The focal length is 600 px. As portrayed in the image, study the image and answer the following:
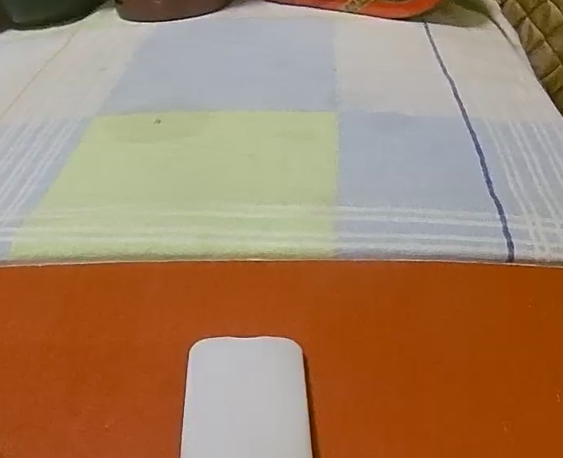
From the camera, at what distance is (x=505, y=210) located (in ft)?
0.90

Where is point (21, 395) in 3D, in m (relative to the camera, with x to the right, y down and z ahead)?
(-0.094, 0.057, 0.199)

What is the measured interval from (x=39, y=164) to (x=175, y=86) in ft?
0.36

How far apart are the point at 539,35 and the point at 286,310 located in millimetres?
462

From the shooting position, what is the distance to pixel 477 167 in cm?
30.4

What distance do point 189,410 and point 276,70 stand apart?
28.5 cm

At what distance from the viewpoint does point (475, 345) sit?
8.29 inches

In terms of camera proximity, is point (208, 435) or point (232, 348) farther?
point (232, 348)

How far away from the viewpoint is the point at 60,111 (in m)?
0.38

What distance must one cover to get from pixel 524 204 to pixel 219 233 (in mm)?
145

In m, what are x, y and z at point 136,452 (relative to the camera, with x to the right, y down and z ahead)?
(-0.046, 0.070, 0.179)

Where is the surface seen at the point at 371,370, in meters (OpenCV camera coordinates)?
(0.031, 0.048, 0.204)

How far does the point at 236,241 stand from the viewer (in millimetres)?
260

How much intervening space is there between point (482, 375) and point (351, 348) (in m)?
0.05

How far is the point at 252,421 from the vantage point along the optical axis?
0.16m

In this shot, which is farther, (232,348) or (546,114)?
(546,114)

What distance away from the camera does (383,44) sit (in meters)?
0.44

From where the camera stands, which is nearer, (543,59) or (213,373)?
(213,373)

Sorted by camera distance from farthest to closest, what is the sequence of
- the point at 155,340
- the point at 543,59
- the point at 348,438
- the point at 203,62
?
the point at 543,59, the point at 203,62, the point at 155,340, the point at 348,438

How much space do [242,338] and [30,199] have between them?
0.520 feet

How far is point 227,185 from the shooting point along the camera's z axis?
29.5cm

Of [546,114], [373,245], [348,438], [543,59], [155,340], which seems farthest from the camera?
[543,59]

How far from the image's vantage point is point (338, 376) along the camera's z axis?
0.661 feet
